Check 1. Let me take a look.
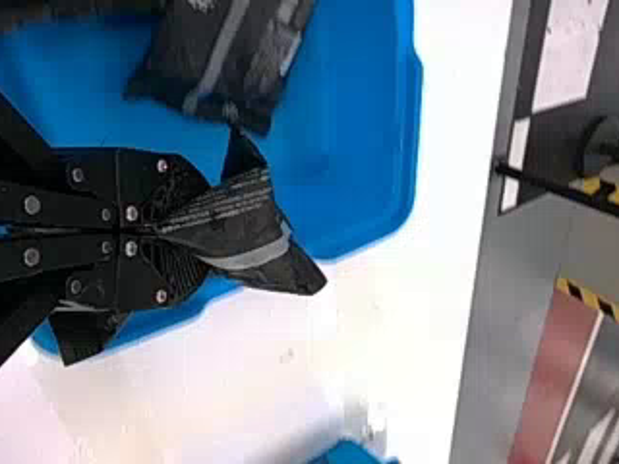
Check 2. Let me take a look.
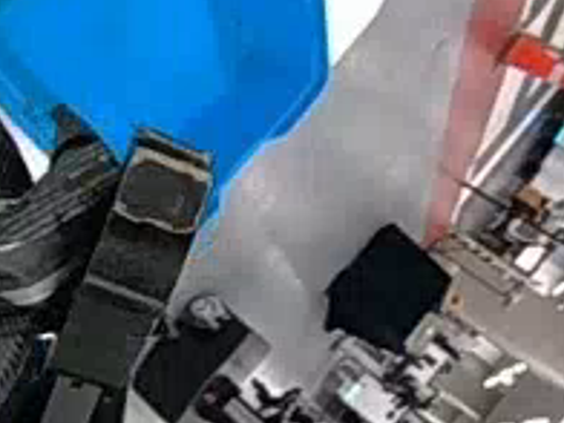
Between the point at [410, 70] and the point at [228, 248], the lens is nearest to the point at [228, 248].
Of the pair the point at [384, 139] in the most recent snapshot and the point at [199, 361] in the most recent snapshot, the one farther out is the point at [384, 139] in the most recent snapshot.
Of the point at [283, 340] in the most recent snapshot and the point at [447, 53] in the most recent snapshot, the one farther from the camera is the point at [283, 340] in the most recent snapshot.
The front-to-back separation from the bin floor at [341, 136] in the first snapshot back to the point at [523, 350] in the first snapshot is 235.8 cm.
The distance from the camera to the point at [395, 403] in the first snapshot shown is 54.5 cm.
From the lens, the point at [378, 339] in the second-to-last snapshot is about 46.8 cm away.
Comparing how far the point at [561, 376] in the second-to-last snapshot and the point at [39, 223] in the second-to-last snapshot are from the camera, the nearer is the point at [39, 223] in the second-to-last snapshot.
